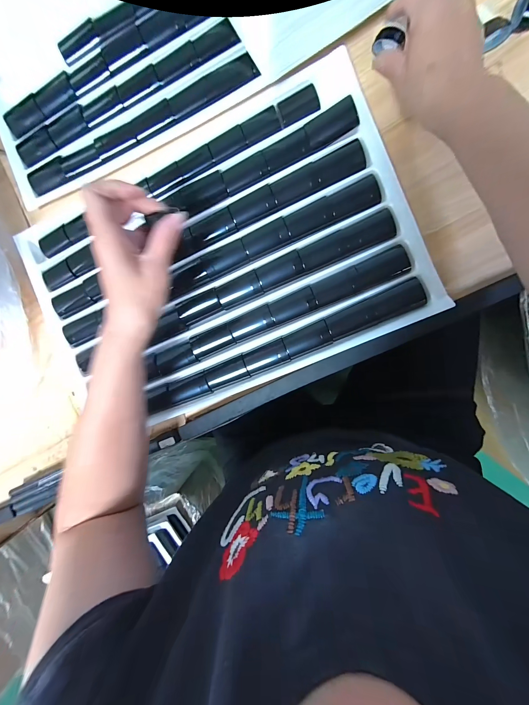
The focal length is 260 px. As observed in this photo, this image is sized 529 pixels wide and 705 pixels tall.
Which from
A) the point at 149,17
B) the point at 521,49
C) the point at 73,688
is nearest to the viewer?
the point at 73,688

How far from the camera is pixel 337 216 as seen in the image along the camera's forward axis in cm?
32.2

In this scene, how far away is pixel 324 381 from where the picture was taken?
0.53m

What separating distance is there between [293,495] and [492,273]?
1.035 feet

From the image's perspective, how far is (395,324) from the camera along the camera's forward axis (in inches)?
12.54

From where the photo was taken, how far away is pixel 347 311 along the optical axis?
1.069 feet

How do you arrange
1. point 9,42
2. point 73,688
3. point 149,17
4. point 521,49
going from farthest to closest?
1. point 9,42
2. point 149,17
3. point 521,49
4. point 73,688

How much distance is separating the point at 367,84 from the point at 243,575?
1.770ft

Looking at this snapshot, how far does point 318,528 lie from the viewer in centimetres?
21.5

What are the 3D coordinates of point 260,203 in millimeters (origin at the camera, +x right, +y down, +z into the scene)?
(-4, -189, 333)

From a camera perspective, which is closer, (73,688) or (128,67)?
(73,688)

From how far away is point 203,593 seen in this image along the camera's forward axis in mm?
210

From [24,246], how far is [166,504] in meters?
0.60

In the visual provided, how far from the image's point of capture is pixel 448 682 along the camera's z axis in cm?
13.0

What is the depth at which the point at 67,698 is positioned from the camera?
15.7 cm

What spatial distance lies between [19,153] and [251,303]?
0.40 metres

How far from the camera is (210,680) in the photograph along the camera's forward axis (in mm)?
159

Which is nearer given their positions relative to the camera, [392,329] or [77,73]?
[392,329]

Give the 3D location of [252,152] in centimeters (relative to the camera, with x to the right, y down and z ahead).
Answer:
(-1.5, -25.3, 33.4)

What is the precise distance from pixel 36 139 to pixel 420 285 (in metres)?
0.56

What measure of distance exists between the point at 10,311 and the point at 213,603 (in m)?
0.43

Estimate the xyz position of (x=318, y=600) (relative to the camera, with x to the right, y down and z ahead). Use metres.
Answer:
(0.037, 0.166, 0.177)

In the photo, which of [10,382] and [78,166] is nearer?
[78,166]
